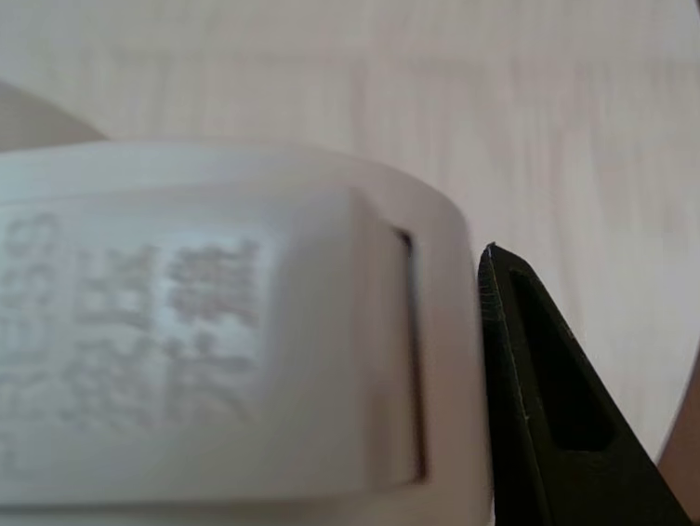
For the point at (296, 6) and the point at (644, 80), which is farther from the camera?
The point at (296, 6) is deeper.
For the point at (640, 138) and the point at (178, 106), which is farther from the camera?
The point at (178, 106) is deeper.
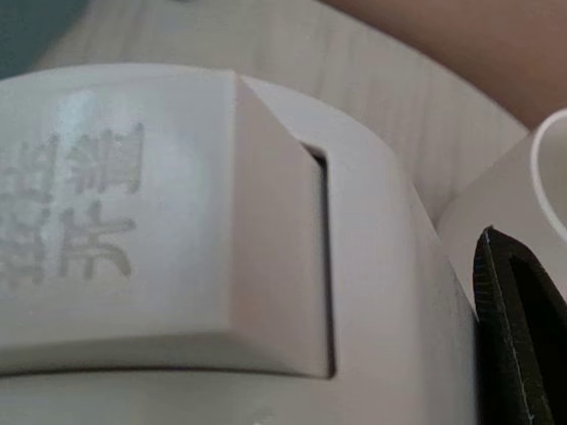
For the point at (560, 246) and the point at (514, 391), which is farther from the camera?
The point at (560, 246) is deeper.
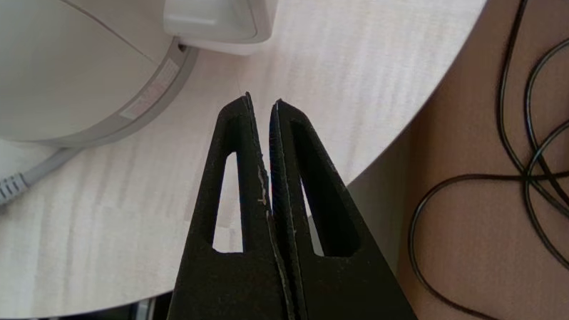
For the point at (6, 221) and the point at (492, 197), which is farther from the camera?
The point at (492, 197) is deeper.
